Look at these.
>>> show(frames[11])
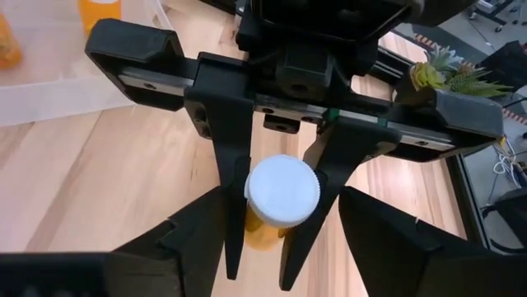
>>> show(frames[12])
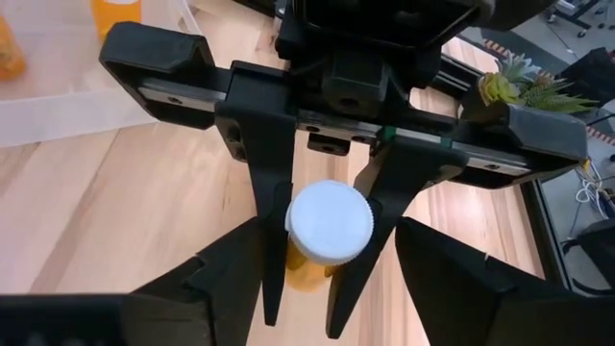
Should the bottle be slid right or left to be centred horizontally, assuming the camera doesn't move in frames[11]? right
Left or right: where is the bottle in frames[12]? left
